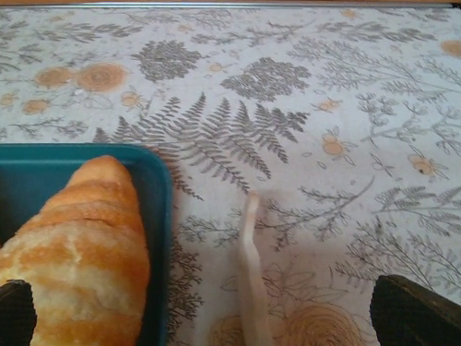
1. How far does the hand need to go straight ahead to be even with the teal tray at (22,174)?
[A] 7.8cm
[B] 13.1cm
B
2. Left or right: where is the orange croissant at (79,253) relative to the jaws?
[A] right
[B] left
B
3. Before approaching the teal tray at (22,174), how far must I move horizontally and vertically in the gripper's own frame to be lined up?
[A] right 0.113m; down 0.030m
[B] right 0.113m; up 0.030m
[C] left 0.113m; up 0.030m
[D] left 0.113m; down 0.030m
D
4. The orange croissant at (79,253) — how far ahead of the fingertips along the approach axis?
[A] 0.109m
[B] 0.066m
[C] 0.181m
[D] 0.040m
D
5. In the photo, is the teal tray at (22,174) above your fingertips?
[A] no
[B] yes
B
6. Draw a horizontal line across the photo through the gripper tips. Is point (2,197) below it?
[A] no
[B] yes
A
